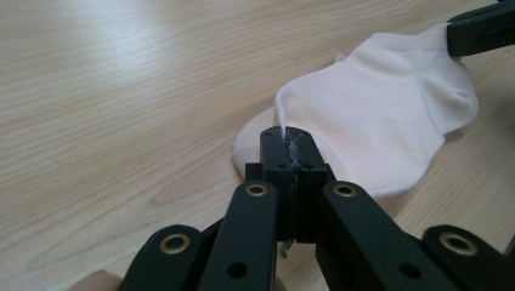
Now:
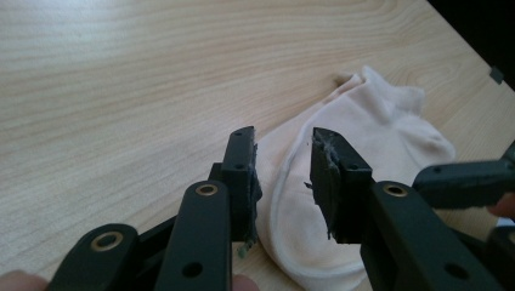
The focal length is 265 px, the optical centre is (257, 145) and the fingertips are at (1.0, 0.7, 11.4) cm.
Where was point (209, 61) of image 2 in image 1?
[214, 68]
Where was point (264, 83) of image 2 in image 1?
[262, 78]
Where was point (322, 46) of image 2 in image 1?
[322, 39]
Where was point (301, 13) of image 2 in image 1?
[300, 15]
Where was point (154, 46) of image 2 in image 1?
[171, 64]
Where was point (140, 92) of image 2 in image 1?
[160, 98]
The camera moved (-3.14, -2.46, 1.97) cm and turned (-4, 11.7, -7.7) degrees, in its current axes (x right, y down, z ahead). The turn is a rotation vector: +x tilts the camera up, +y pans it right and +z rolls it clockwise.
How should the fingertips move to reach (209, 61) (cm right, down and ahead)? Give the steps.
Match in image 1: (214, 68)
Lens distortion: small
Corrected for the turn = (214, 68) rotated by (4, -11.7, 7.7) degrees = (167, 33)
Shift in x = 167 - 209 = -42 px
Pixels from centre = 167 - 257 = -90 px
Depth = (focal length * move right - pixels from centre * move ahead) / shift = (265 * (-3.14) - (-90) * 1.97) / (-42) = (-832.1 - (-177.3)) / (-42) = -654.8 / (-42) = 15.6 cm
Right of the camera = (x - centre x) * depth / focal length = (209 - 257) * 15.6 / 265 = -2.8 cm
Down from the camera = (y - centre y) * depth / focal length = (61 - 145) * 15.6 / 265 = -4.9 cm
From the fingertips = (right, down, depth) - fingertips = (-2.8, -4.9, 15.6) - (1.0, 0.7, 11.4) = (-3.8, -5.6, 4.2) cm
If I closed now, would that point be between the fingertips? no
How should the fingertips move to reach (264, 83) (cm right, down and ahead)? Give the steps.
Match in image 1: (262, 78)
Lens distortion: small
Corrected for the turn = (262, 78) rotated by (4, -11.7, 7.7) degrees = (218, 54)
Shift in x = 218 - 264 = -46 px
Pixels from centre = 218 - 257 = -39 px
Depth = (focal length * move right - pixels from centre * move ahead) / shift = (265 * (-3.14) - (-39) * 1.97) / (-46) = (-832.1 - (-76.83)) / (-46) = -755.27 / (-46) = 16.4 cm
Right of the camera = (x - centre x) * depth / focal length = (264 - 257) * 16.4 / 265 = 0.4 cm
Down from the camera = (y - centre y) * depth / focal length = (83 - 145) * 16.4 / 265 = -3.8 cm
From the fingertips = (right, down, depth) - fingertips = (0.4, -3.8, 16.4) - (1.0, 0.7, 11.4) = (-0.6, -4.5, 5.0) cm
If I closed now, would that point be between the fingertips? no
